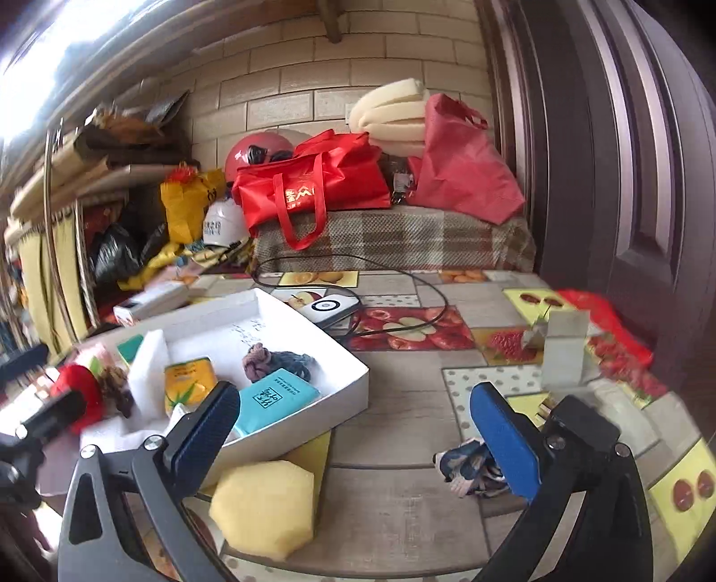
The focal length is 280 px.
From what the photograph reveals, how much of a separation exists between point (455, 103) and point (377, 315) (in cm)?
62.4

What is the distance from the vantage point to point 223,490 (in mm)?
119

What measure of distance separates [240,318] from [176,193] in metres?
0.628

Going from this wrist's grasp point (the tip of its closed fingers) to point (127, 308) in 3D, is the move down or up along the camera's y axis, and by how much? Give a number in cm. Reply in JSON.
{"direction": "up", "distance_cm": 2.9}

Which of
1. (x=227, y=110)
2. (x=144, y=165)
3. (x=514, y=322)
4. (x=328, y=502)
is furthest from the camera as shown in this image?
(x=227, y=110)

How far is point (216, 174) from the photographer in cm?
84.2

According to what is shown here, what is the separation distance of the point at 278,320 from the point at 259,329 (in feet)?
0.116

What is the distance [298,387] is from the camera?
0.207 metres

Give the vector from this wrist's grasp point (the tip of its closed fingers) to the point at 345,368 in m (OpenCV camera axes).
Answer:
(-0.009, 0.019, 0.107)

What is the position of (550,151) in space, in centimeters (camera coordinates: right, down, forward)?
(49.0, -38.2, 48.2)

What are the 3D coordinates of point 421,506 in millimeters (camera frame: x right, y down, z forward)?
(43, 129, 139)

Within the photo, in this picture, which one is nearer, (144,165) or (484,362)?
(484,362)

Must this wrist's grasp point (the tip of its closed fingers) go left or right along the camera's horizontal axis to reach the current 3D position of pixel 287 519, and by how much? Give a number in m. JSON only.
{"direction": "left", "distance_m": 0.036}

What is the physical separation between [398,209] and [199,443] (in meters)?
0.679

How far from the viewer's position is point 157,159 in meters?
0.673

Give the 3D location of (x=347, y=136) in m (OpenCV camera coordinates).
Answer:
(-0.017, -0.431, 0.618)

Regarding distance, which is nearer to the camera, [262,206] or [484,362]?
[484,362]

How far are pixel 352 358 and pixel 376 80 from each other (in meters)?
1.011

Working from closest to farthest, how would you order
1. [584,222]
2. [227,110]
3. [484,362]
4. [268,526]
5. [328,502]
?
[268,526] → [328,502] → [484,362] → [584,222] → [227,110]

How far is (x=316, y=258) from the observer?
685mm

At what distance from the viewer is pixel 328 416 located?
0.637 ft

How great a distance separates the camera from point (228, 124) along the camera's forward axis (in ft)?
2.780

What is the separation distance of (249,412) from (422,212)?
0.585 m

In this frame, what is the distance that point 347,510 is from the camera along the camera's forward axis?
13.9 cm

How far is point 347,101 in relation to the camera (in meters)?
0.800

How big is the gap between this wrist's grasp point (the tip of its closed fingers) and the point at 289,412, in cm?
8.5
